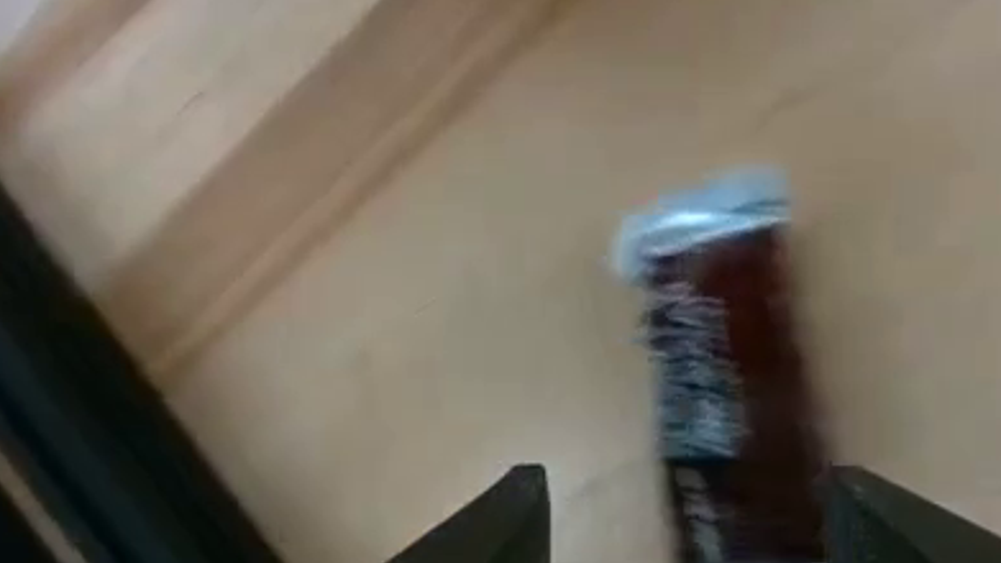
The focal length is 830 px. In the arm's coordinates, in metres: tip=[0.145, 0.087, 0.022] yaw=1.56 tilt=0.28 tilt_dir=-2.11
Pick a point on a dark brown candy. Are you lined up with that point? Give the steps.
Dark brown candy: pixel (723, 428)
Where the gripper would land: (711, 451)
Error right in the image ≈ 0.002 m
Error up in the image ≈ 0.004 m
Image right, in the arm's axes = (cos(yaw), sin(yaw)) = (cos(1.56), sin(1.56)) = (0.011, 1.000)
Image up, in the arm's axes = (-sin(yaw), cos(yaw)) = (-1.000, 0.011)
Move = error right × image right + error up × image up = 0.002 × (0.011, 1.000) + 0.004 × (-1.000, 0.011) = (-0.004, 0.002) m
Goal = tip + move = (0.145, 0.087) + (-0.004, 0.002) = (0.141, 0.089) m
Length of the move = √((-0.004)² + 0.002²) = 0.004 m
Lined up (within 0.02 m)? 0.004 < 0.02, so yes
